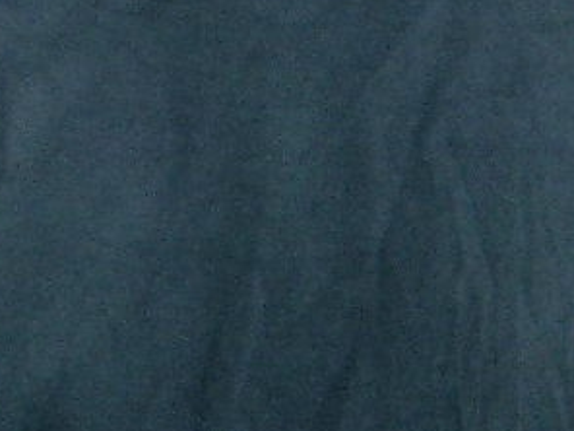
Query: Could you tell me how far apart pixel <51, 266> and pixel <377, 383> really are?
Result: 7.8 cm.
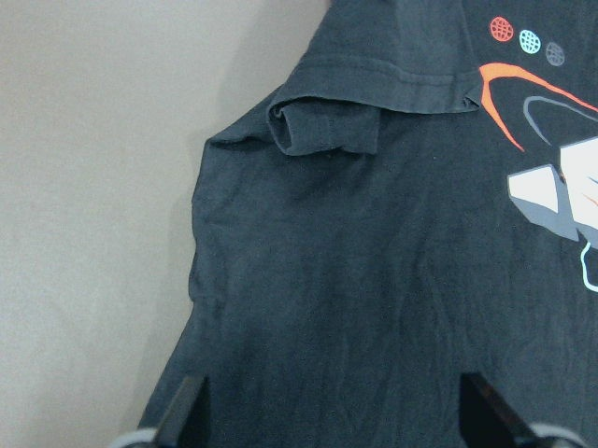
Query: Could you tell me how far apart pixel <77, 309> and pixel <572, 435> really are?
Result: 26.8 cm.
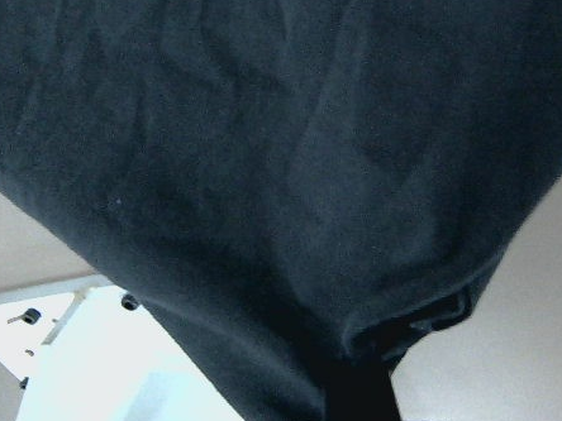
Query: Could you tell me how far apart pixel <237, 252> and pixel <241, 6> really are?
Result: 8.1 cm.
